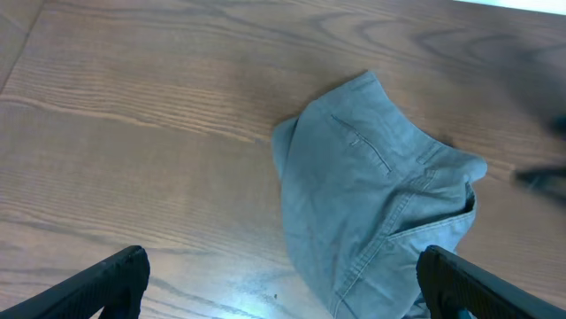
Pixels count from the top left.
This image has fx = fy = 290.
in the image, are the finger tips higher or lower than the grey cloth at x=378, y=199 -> lower
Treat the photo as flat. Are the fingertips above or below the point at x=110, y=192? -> below
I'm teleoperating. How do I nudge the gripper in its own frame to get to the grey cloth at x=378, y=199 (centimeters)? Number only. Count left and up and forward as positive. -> [-14.1, -17.4, 29.3]
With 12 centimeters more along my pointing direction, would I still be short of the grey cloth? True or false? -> true
